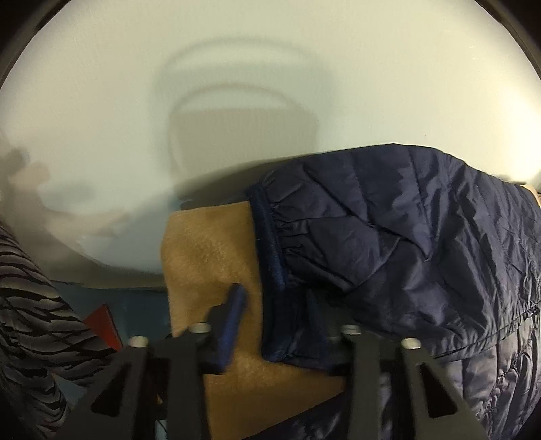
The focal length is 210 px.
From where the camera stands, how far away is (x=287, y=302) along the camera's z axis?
0.305ft

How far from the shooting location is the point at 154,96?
0.089 metres

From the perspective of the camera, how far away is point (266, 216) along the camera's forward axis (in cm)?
10.9

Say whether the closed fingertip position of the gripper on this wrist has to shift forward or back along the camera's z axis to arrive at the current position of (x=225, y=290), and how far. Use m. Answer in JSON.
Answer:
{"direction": "back", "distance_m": 0.032}

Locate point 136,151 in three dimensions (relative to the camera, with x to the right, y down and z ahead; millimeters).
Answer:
(-98, -59, 122)

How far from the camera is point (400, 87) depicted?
0.304ft

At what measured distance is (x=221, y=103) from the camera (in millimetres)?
105

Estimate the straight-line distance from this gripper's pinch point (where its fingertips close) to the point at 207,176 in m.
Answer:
0.101

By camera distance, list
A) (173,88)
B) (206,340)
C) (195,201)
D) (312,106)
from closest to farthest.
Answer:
(206,340)
(173,88)
(312,106)
(195,201)

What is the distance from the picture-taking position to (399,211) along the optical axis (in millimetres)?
110

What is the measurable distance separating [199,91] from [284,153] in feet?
0.256

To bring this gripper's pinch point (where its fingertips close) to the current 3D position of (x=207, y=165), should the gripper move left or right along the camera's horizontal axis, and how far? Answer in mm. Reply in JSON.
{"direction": "left", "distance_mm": 48}

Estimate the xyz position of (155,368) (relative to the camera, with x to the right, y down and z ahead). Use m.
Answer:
(-0.042, 0.051, 0.056)

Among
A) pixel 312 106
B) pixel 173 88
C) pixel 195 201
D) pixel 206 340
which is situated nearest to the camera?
pixel 206 340

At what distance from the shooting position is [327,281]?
97mm

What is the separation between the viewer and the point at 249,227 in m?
0.111

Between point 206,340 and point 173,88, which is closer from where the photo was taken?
point 206,340

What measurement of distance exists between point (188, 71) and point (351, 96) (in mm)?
100

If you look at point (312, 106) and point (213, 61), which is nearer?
point (213, 61)

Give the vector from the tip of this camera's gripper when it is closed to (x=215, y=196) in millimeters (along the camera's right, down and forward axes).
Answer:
(-50, -68, 55)

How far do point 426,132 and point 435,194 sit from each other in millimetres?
63

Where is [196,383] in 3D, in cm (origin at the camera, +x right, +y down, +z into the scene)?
(-2.1, 4.5, 4.6)

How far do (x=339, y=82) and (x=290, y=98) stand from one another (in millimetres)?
32

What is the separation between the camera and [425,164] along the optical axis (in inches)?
4.65

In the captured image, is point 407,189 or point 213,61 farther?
point 407,189

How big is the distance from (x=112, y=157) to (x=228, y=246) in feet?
0.393

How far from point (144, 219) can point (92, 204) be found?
6.4 cm
